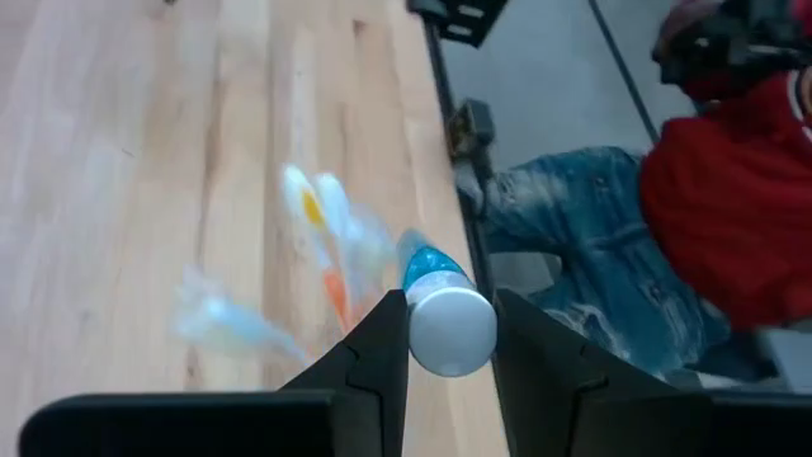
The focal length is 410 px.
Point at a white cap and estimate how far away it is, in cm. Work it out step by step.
Location: (452, 321)
Opposite edges: (453, 287), (453, 376)
Size in the image = 376 − 287 = 89 px
Real size ≈ 2.1 cm
Distance from the camera = focal length × real size ÷ size in the image = 410 × 2.1 ÷ 89 = 9.7 cm
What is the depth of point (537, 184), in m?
0.855
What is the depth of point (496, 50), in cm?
195.0
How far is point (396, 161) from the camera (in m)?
0.406
